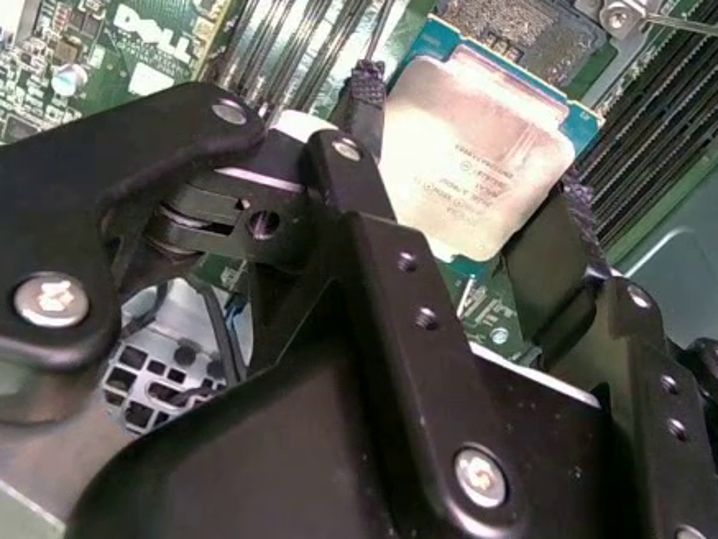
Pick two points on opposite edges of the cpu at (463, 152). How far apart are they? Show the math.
True span ≈ 4.2 cm
Edge pixels: (383, 104), (543, 199)
Span in the image = sqrt((543 - 383)^2 + (199 - 104)^2) = 186 px
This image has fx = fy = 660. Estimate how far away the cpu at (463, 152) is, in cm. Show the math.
Distance = focal length * true span / span in the image = 660 * 4.2 / 186 = 14.9 cm
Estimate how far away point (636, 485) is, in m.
0.074
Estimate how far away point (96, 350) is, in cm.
6.0
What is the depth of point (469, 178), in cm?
14.4
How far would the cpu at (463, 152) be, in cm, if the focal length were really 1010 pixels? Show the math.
Distance = focal length * true span / span in the image = 1010 * 4.2 / 186 = 22.8 cm
